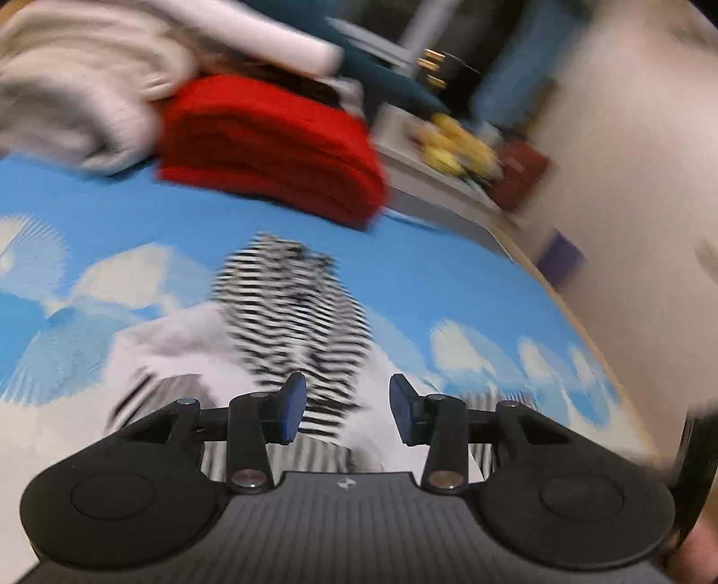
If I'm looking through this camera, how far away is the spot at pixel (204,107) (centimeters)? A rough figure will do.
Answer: Roughly 53 cm from the viewpoint.
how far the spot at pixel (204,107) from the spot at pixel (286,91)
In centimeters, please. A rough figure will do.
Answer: That's roughly 21 cm.
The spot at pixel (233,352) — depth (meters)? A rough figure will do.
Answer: About 0.38 m from the camera.
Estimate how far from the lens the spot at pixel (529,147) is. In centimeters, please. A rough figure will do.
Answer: It's about 140 cm away.
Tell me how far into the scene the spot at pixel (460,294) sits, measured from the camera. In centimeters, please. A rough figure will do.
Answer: Close to 84 cm.
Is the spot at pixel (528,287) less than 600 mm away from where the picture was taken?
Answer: no
